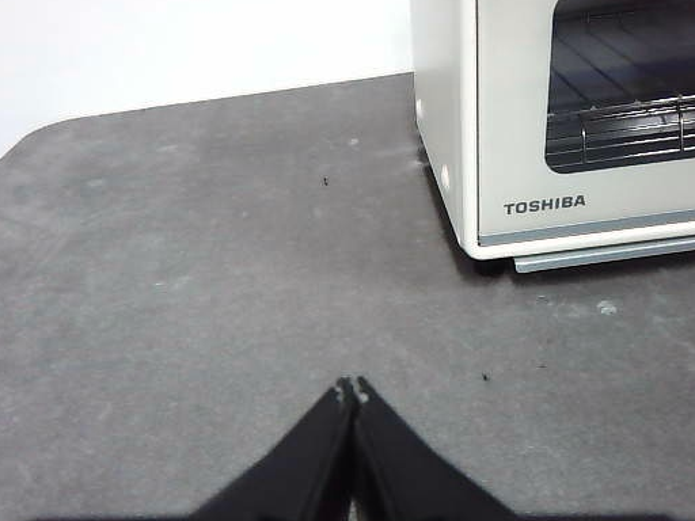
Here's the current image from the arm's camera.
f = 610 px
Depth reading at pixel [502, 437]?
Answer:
~261 mm
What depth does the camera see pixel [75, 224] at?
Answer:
~493 mm
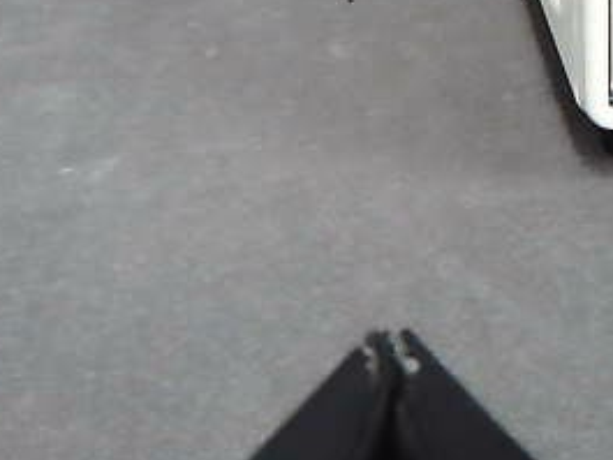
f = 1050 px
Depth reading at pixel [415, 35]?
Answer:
~451 mm
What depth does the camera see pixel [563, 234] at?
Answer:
~327 mm
